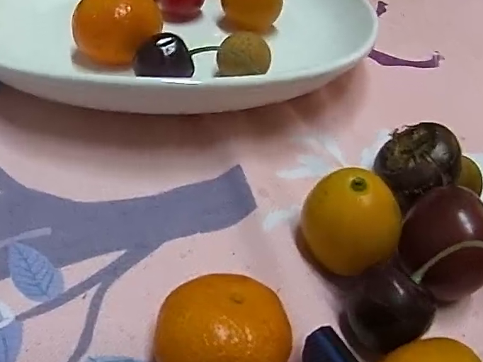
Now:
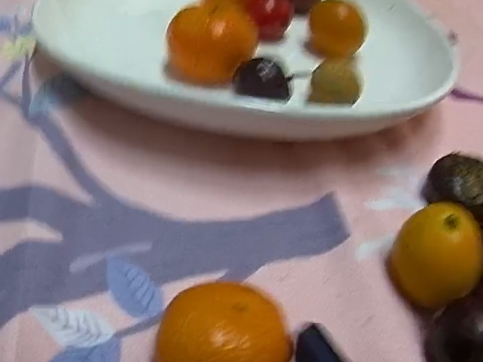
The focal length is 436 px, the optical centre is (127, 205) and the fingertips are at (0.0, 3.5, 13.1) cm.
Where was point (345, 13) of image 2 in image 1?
out of view
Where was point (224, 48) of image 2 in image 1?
[126, 29]
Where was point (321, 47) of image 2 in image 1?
[235, 21]
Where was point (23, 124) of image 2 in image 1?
out of view
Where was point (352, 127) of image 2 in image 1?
[259, 97]
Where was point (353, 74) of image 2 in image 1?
[263, 44]
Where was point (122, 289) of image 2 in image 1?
[22, 273]
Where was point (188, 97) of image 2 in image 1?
[90, 80]
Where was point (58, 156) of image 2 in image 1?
out of view
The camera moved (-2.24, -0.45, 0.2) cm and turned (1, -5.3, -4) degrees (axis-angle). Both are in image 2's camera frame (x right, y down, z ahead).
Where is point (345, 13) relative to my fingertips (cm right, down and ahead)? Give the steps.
Match in image 1: out of view, so can't triangulate
Estimated depth ≈ 20.7 cm
Right of the camera ≈ 12.4 cm
Down from the camera ≈ -10.9 cm
Offset = (right, down, depth) − fingertips = (12.4, -10.9, 20.7) − (0.0, 3.5, 13.1) = (12.4, -14.4, 7.6) cm
Between the fingers? no
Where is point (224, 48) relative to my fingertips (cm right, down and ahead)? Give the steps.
Match in image 1: (126, 29)
Lens distortion: too large to triangulate
Estimated depth ≈ 19.5 cm
Right of the camera ≈ 4.6 cm
Down from the camera ≈ -7.5 cm
Offset = (right, down, depth) − fingertips = (4.6, -7.5, 19.5) − (0.0, 3.5, 13.1) = (4.6, -11.0, 6.4) cm
Between the fingers? no
